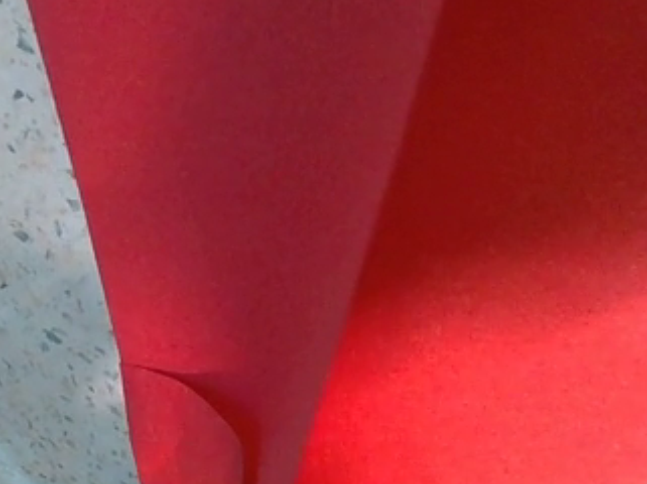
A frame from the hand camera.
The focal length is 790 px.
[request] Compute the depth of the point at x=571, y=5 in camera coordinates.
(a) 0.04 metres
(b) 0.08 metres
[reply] b
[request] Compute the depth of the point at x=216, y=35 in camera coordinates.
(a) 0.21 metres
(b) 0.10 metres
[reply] b
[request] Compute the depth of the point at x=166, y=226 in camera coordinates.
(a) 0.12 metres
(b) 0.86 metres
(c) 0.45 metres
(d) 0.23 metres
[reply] a
